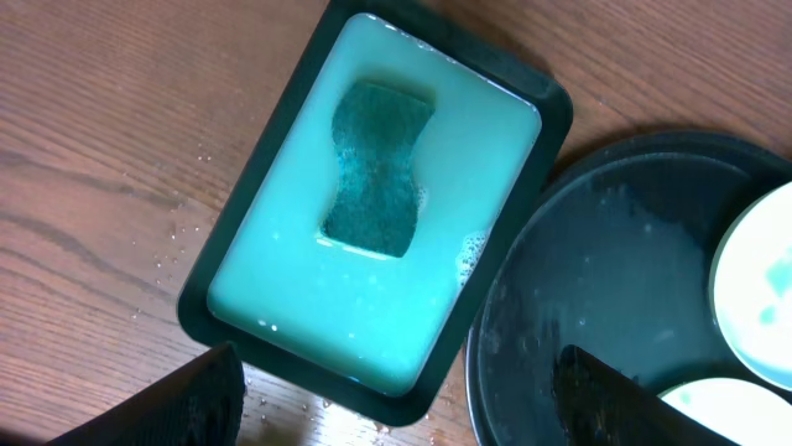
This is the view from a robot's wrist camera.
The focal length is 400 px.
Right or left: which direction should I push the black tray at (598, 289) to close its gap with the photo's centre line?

Left.

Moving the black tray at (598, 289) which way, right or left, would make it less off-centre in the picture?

Left.

